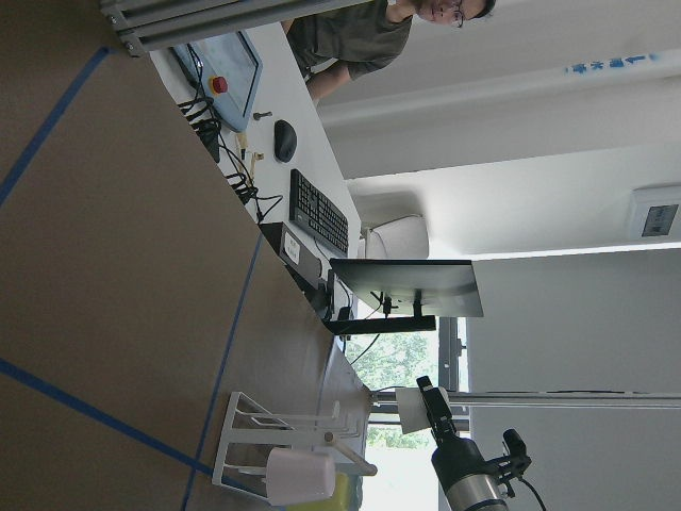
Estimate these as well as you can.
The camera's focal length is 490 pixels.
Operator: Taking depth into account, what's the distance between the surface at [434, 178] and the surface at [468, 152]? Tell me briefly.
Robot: About 0.6 feet apart.
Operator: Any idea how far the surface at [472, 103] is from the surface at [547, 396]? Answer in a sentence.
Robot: The distance is about 5.2 feet.
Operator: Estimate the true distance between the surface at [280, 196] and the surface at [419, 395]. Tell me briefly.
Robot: Roughly 1.9 feet in a straight line.
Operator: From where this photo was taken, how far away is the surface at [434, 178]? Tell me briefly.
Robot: About 8.0 feet.
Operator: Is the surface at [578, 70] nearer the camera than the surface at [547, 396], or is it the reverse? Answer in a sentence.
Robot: The surface at [547, 396] is closer.
